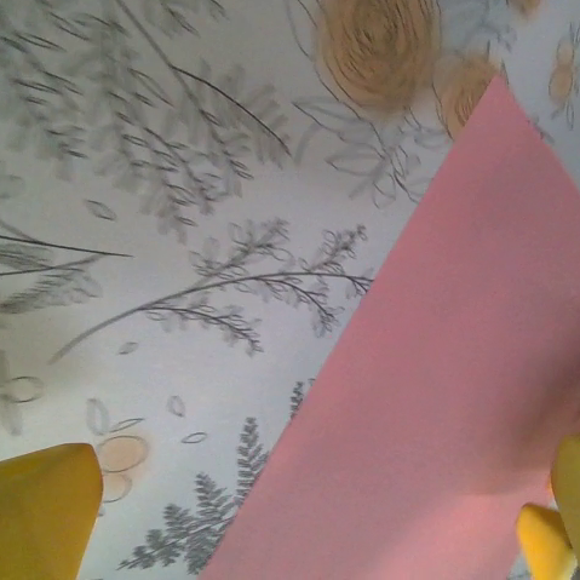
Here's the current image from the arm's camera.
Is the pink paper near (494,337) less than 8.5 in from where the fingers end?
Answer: yes
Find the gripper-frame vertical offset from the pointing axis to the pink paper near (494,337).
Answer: 1.1 in down
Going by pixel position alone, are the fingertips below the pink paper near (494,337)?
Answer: yes
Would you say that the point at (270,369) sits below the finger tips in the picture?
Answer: no
